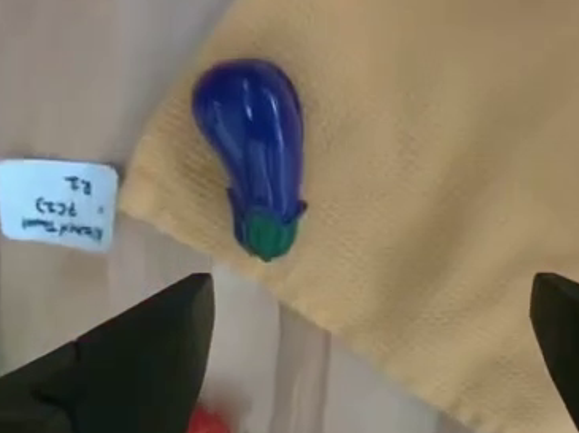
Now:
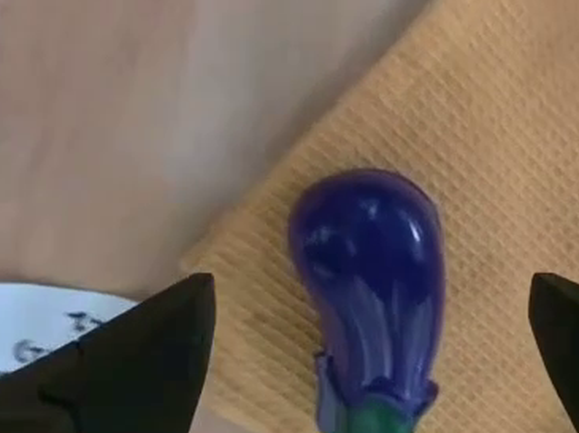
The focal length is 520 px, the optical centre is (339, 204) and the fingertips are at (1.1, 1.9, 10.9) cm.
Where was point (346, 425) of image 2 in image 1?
[247, 231]
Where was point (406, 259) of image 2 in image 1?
[269, 119]
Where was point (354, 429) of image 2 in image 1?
[251, 233]
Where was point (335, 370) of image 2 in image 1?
[235, 196]
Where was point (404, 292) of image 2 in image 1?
[272, 141]
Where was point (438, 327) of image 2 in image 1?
[300, 164]
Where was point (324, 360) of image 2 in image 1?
[227, 191]
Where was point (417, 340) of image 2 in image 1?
[285, 172]
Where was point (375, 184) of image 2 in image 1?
[246, 69]
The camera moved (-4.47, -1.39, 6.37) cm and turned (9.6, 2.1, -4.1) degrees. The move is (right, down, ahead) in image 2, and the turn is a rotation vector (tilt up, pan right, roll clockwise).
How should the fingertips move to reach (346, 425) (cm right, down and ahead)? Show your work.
In image 1: (247, 231)
Lens distortion: small
Without the rotation = (247, 231) rotated by (-9.6, -2.1, 4.1) degrees = (220, 313)
Shift in x = 220 - 346 = -126 px
Pixels from centre = 220 - 339 = -119 px
Depth = (focal length * move right - pixels from centre * move ahead) / shift = (520 * (-4.47) - (-119) * 6.37) / (-126) = (-2324.4 - (-758.03)) / (-126) = -1566.37 / (-126) = 12.4 cm
Right of the camera = (x - centre x) * depth / focal length = (346 - 339) * 12.4 / 520 = 0.2 cm
Down from the camera = (y - centre y) * depth / focal length = (425 - 204) * 12.4 / 520 = 5.3 cm
Offset = (right, down, depth) - fingertips = (0.2, 5.3, 12.4) - (1.1, 1.9, 10.9) = (-0.9, 3.4, 1.5) cm
If I closed now, would that point be between the fingertips? no
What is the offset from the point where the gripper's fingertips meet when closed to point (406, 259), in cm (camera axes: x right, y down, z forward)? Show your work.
In image 1: (269, 119)
Lens distortion: small
Without the rotation = (269, 119) rotated by (-9.6, -2.1, 4.1) degrees = (254, 201)
Shift in x = 254 - 406 = -152 px
Pixels from centre = 254 - 339 = -85 px
Depth = (focal length * move right - pixels from centre * move ahead) / shift = (520 * (-4.47) - (-85) * 6.37) / (-152) = (-2324.4 - (-541.45)) / (-152) = -1782.95 / (-152) = 11.7 cm
Right of the camera = (x - centre x) * depth / focal length = (406 - 339) * 11.7 / 520 = 1.5 cm
Down from the camera = (y - centre y) * depth / focal length = (259 - 204) * 11.7 / 520 = 1.2 cm
Offset = (right, down, depth) - fingertips = (1.5, 1.2, 11.7) - (1.1, 1.9, 10.9) = (0.4, -0.7, 0.8) cm
If I closed now, would that point be between the fingertips? maybe
